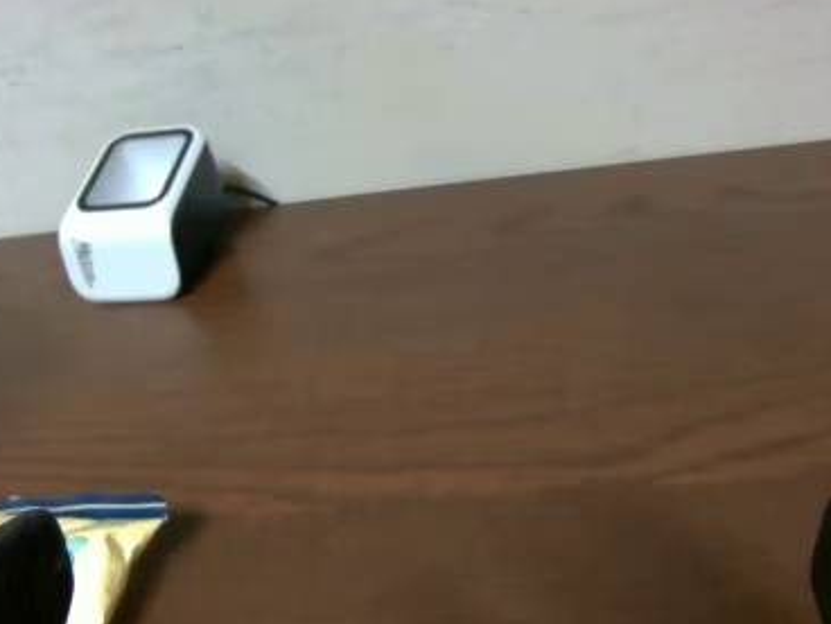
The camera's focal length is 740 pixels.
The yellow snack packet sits 251 mm from the gripper's fingertips.
